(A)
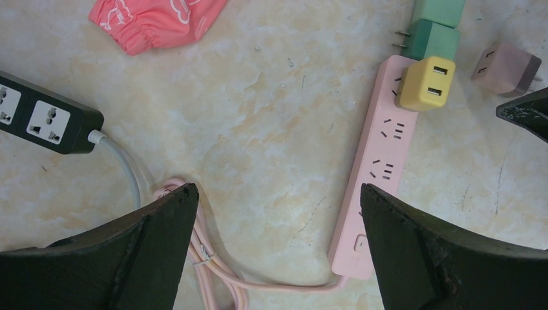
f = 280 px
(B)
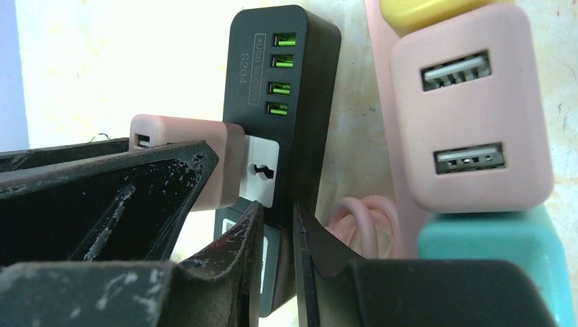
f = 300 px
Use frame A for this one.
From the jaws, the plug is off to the right as seen in the photo.
